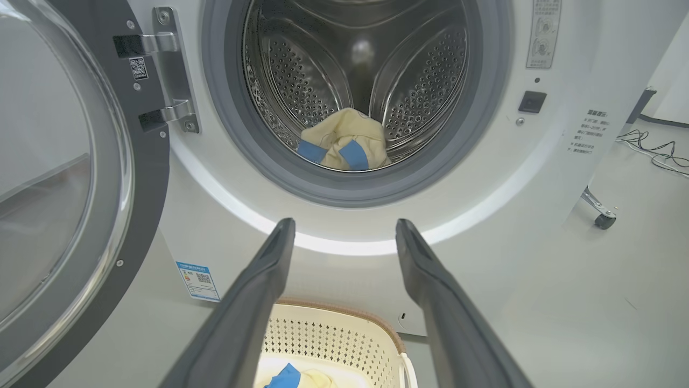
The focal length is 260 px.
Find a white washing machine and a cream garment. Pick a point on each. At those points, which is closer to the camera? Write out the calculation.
White washing machine: pixel (163, 96), depth ≈ 28.8 cm
Cream garment: pixel (347, 127), depth ≈ 43.8 cm
Depths: 28.8 < 43.8
Closer to the camera: white washing machine
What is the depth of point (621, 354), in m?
0.519
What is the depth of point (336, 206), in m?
0.389
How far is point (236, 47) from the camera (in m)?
0.315
